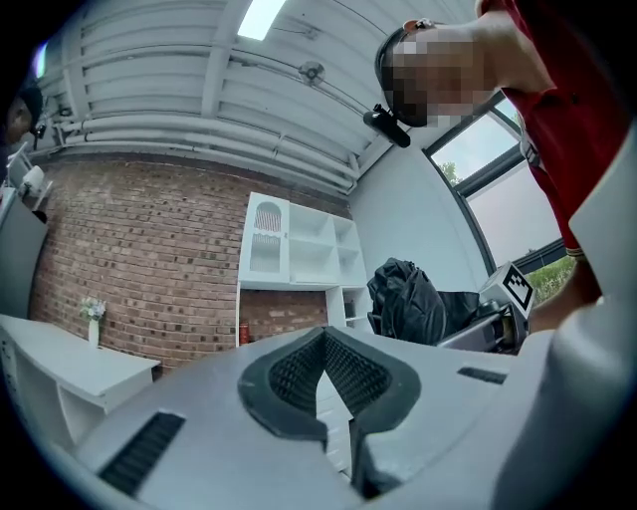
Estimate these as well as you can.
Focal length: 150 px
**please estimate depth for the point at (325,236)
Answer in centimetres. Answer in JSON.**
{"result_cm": 134.9}

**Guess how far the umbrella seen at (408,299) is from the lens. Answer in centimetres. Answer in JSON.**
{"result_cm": 18.0}

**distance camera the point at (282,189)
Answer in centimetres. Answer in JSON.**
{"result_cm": 159.3}

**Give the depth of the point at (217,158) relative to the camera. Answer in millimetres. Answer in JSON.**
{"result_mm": 1255}

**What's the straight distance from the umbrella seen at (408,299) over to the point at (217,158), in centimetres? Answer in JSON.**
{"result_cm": 194.0}

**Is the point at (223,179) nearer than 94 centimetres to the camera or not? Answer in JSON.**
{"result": false}

